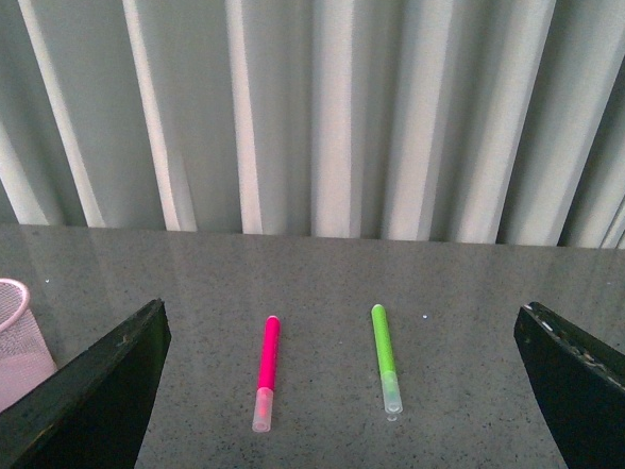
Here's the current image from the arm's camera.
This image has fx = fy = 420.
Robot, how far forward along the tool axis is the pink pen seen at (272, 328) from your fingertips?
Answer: ~0.257 m
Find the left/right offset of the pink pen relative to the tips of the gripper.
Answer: Left: 0.038 m
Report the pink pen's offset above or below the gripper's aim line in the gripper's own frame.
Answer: Down: 0.258 m
